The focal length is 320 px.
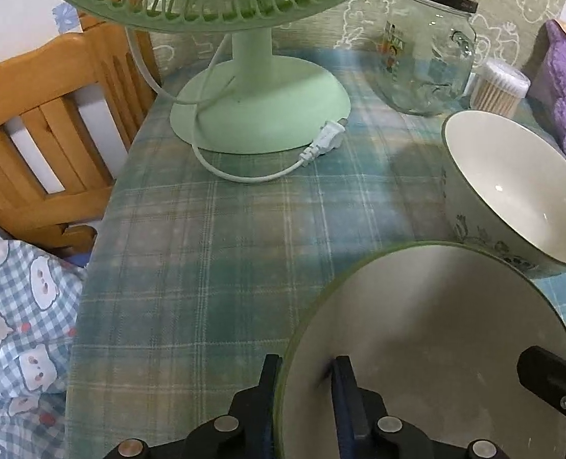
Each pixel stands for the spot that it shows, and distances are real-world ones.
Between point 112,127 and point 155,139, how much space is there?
0.215 meters

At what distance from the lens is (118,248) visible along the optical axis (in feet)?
0.634

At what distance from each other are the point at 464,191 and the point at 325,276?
0.091 meters

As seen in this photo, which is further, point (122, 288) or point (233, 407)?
point (122, 288)

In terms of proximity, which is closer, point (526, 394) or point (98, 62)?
point (526, 394)

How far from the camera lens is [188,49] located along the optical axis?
0.345 m

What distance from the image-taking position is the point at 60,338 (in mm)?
382

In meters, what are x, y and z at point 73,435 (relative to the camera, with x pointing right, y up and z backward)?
(-0.124, -0.109, -0.120)

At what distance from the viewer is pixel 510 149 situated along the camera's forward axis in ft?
0.582

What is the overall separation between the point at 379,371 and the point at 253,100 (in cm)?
22.9

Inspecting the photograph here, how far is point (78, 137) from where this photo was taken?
1.288 ft

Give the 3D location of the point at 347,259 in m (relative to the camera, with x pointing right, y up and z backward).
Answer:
(0.039, -0.018, -0.186)

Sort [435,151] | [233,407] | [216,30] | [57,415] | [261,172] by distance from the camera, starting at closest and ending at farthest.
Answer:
[233,407]
[216,30]
[261,172]
[435,151]
[57,415]

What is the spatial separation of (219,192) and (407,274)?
0.147 m

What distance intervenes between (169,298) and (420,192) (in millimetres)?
190

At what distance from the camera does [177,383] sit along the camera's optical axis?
143 millimetres

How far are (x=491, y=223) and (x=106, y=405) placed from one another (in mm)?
221

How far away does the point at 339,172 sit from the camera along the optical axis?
0.761 ft

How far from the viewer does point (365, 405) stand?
0.079m

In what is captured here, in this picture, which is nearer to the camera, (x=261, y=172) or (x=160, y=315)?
(x=160, y=315)

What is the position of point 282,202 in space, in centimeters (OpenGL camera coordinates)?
(0.0, 1.8, -21.3)

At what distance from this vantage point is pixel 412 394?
125 millimetres

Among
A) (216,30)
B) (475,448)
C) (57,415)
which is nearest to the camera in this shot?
(475,448)
